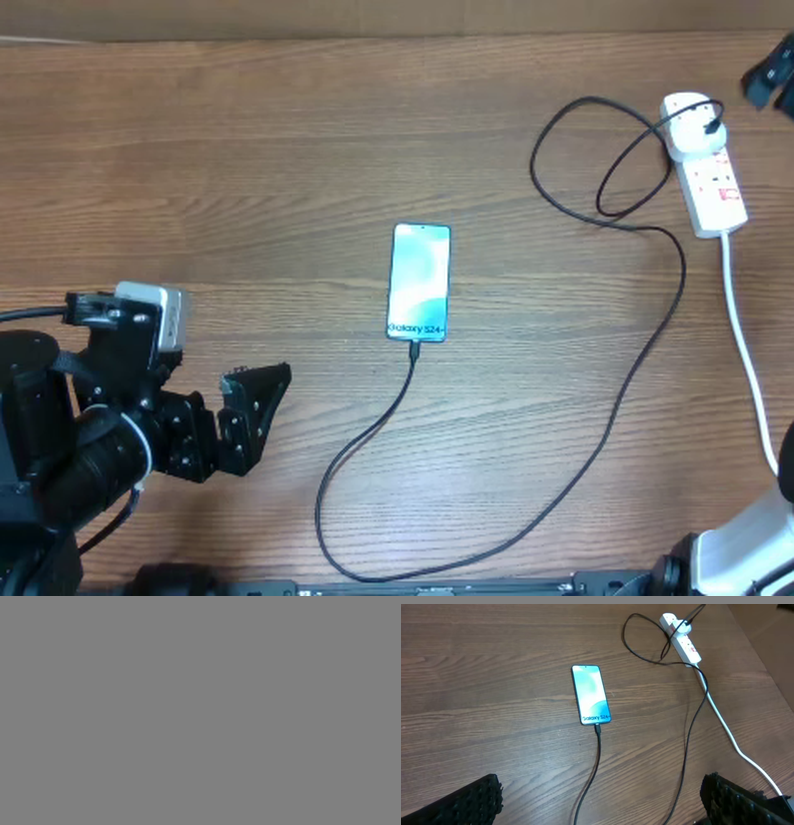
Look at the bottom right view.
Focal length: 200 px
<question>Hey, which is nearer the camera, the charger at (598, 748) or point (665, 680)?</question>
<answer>charger at (598, 748)</answer>
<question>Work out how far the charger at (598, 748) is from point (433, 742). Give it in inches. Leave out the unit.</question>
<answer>12.3</answer>
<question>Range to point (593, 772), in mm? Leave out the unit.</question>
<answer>429</answer>
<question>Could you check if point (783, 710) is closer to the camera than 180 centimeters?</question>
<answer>yep</answer>
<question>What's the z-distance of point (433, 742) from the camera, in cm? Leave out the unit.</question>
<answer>35.3</answer>
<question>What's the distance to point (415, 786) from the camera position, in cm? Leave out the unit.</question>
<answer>32.3</answer>
